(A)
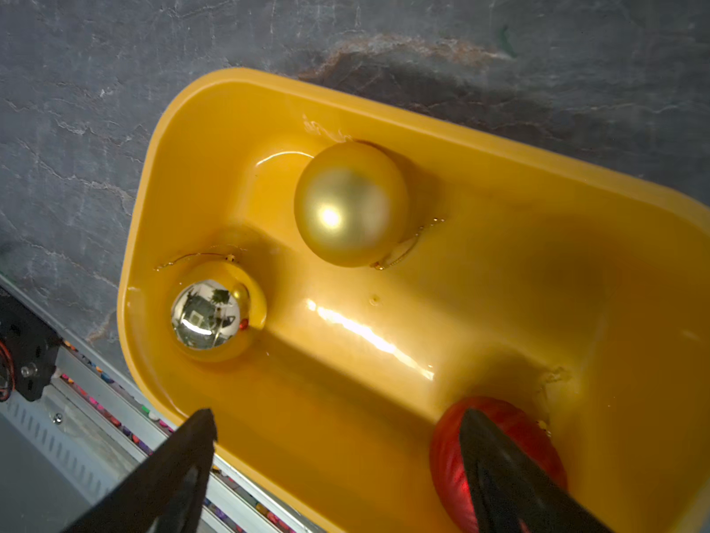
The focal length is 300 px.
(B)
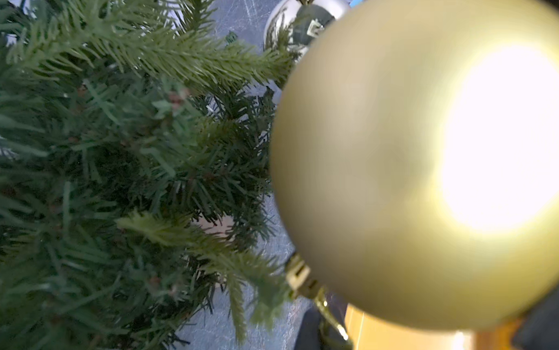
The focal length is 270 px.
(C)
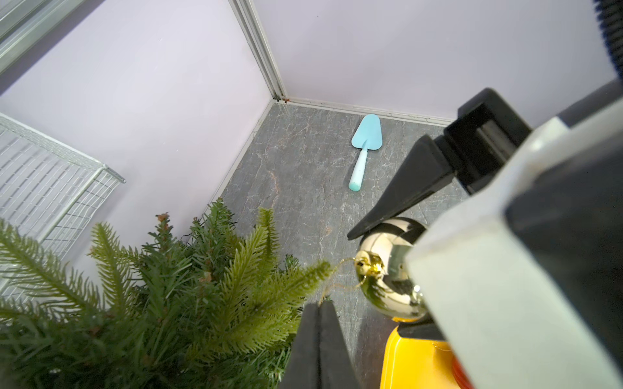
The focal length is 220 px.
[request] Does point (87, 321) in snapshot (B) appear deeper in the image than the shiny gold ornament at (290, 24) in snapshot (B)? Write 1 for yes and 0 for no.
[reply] 0
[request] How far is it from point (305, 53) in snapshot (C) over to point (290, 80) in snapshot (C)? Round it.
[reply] 10 centimeters
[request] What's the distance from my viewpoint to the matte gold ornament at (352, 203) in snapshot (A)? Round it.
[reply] 14 centimeters
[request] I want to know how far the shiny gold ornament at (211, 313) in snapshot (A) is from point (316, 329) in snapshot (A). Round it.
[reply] 7 centimeters
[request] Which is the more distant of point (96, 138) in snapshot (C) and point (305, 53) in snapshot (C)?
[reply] Point (305, 53) in snapshot (C)
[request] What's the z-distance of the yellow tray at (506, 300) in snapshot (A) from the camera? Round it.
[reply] 17 centimeters
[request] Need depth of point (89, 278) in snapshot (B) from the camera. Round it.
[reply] 11 centimeters
